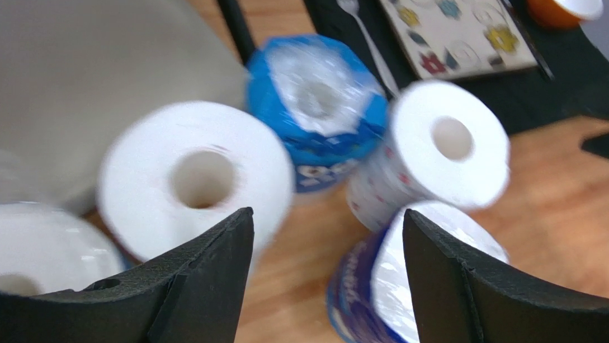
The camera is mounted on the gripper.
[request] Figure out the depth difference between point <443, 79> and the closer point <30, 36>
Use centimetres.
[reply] Depth difference is 9.7 cm.
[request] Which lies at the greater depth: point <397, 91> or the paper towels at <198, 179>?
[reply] Looks like point <397, 91>.
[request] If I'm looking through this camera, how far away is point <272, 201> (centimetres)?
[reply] That's 22.8 cm.
